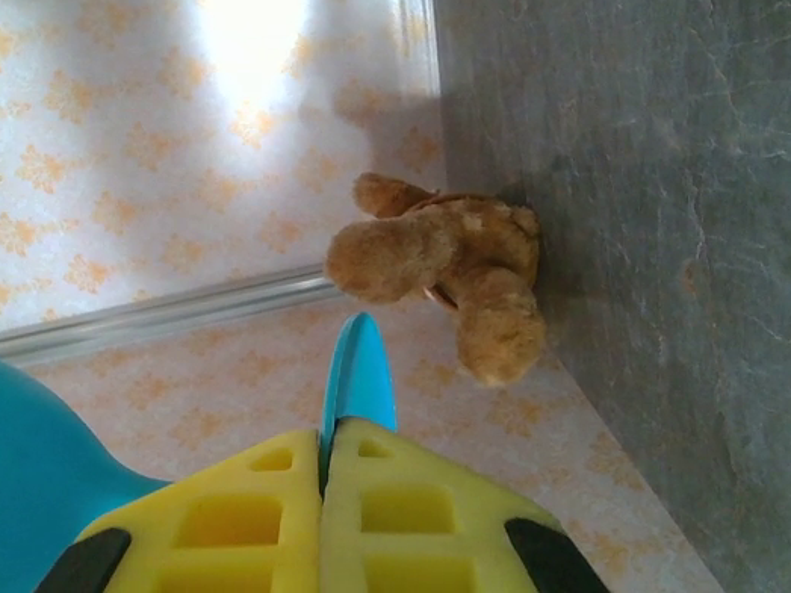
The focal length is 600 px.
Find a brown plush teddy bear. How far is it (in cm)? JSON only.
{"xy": [463, 248], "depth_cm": 46.8}
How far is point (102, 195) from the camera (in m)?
0.697
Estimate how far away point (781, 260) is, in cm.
23.8
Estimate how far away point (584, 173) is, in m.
0.385
